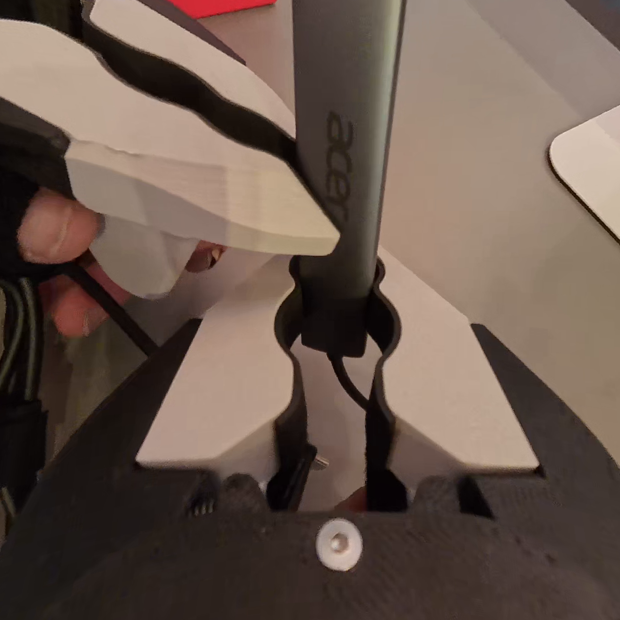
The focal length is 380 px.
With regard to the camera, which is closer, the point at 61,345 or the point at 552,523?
the point at 552,523

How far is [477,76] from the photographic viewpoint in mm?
275

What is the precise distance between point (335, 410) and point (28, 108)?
0.153 m

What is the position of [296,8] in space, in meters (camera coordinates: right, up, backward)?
(-0.002, 0.057, -0.068)

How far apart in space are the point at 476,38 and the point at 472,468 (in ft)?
1.180

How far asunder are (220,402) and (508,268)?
20.2 cm

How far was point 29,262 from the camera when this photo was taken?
0.100m

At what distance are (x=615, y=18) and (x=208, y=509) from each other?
1.683 feet

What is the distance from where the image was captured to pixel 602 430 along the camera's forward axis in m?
0.190

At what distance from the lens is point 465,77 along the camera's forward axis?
0.273 m

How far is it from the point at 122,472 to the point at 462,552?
5.2 centimetres

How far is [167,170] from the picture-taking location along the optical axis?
0.249 feet

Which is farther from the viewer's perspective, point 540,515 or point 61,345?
point 61,345

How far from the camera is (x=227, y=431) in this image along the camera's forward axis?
71mm

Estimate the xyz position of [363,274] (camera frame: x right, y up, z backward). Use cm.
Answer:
(1.5, 1.0, -10.2)

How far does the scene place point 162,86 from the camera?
0.101 metres

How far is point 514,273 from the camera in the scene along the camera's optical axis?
8.54 inches

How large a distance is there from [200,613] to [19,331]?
0.393 ft

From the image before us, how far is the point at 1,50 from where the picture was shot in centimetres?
7.8

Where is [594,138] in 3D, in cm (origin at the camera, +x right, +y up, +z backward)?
(21.3, 12.8, -25.9)
